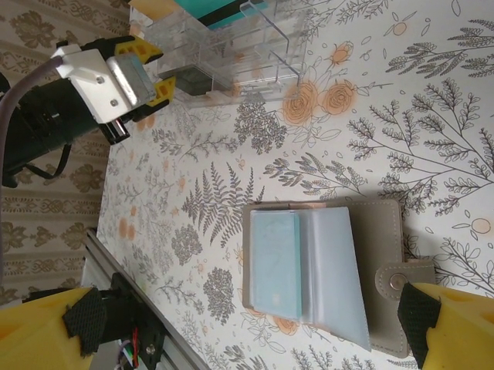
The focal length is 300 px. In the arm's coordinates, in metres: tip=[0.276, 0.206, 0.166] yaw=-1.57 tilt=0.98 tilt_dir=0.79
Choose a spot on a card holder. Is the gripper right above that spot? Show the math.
Card holder: pixel (309, 270)
Spot straight below the gripper: (406, 269)
Offset right in the picture ≈ -0.082 m
Offset up in the picture ≈ -0.006 m
Picture right, in the arm's axes = (cos(yaw), sin(yaw)) = (cos(-1.57), sin(-1.57)) = (0.001, -1.000)
Picture up, in the arm's axes = (-sin(yaw), cos(yaw)) = (1.000, 0.001)
Move = offset right * picture right + offset up * picture up = -0.082 * (0.001, -1.000) + (-0.006) * (1.000, 0.001) = (-0.006, 0.082) m
New position = tip + move = (0.276, 0.206) + (-0.006, 0.082) = (0.270, 0.288) m
Length of the move = sqrt((-0.006)^2 + 0.082^2) = 0.082 m
Lined up (within 0.02 m)? 0.082 >= 0.02, so no
